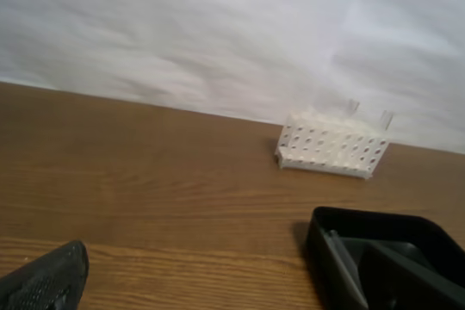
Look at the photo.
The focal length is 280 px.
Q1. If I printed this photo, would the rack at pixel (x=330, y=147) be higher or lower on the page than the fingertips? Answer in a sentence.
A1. In the photo, the rack at pixel (x=330, y=147) appears higher than the fingertips.

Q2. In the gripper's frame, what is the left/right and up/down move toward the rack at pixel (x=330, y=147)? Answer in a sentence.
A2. To line the gripper up with the rack at pixel (x=330, y=147) in its own frame, it should move 17.6 cm to the right and 12.6 cm down.

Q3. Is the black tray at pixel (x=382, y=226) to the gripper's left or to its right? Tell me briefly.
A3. Right, judging by the image.

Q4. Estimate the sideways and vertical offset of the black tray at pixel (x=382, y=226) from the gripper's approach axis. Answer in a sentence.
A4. Move the gripper 20.5 cm to the right and 17.0 cm down.

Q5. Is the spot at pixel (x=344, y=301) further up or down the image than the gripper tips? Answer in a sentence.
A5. The spot at pixel (x=344, y=301) is further down in the image.

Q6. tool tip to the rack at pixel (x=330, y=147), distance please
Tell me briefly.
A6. 43.1 cm from the fingertips.

